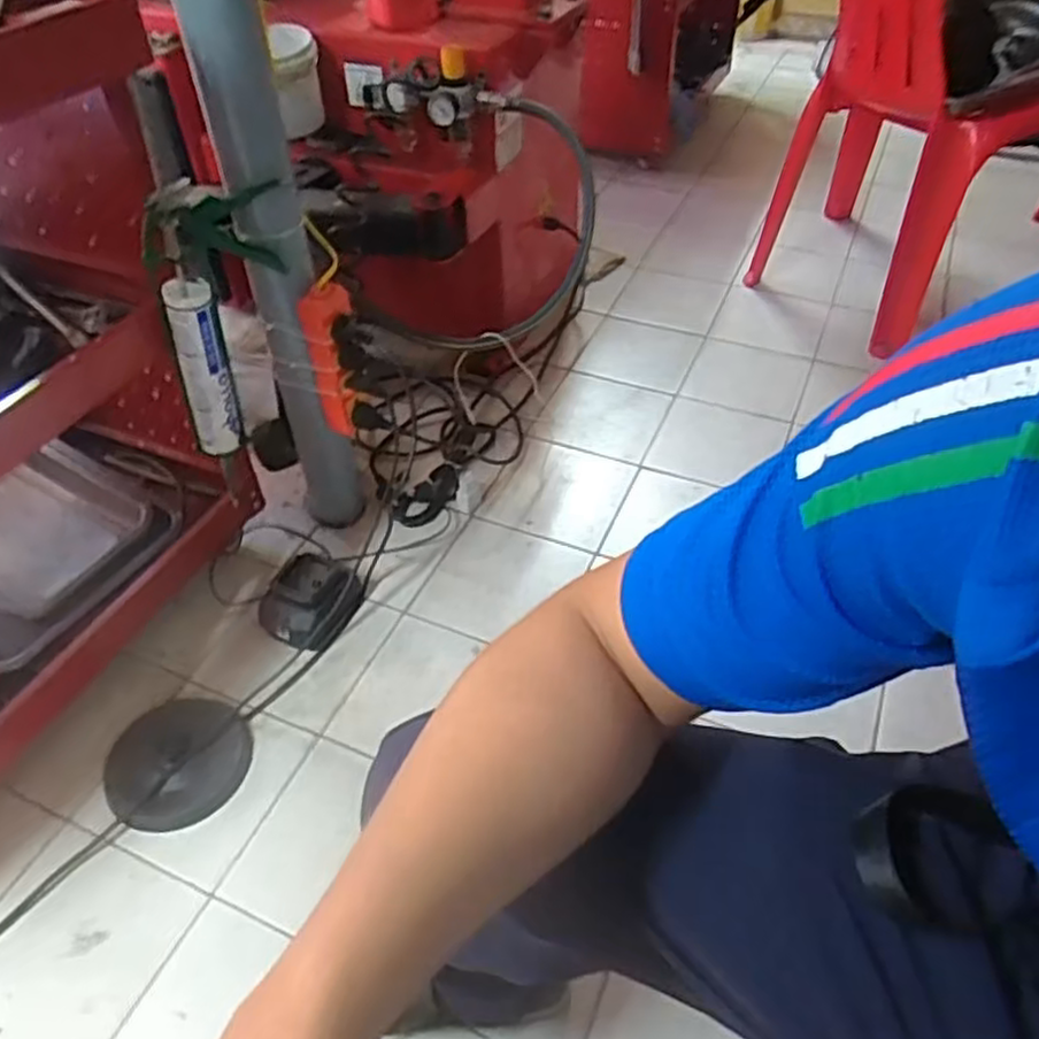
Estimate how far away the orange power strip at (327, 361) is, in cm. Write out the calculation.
Edges: (329, 282), (336, 433)
Physical size ≈ 18.7 cm
Size in pixels = sqrt((336 - 329)^2 + (433 - 282)^2) = 151 px
Focal length ≈ 830 px
Depth = focal length * physical size / size in pixels = 830 * 18.7 / 151 = 102.8 cm
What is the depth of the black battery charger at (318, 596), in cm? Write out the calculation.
Edges: (339, 561), (284, 643)
Physical size ≈ 12.9 cm
Size in pixels = sqrt((339 - 284)^2 + (643 - 561)^2) = 99 px
Depth = focal length * physical size / size in pixels = 830 * 12.9 / 99 = 108.2 cm
